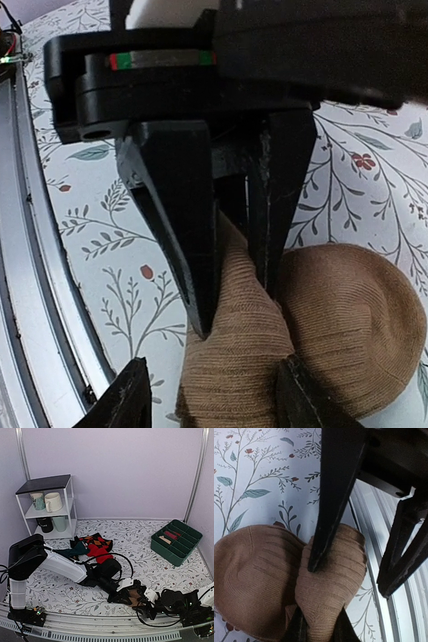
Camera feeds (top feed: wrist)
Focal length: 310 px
fingertip move to the socks at [353, 324]: Right 6cm, up 0cm, forward 2cm
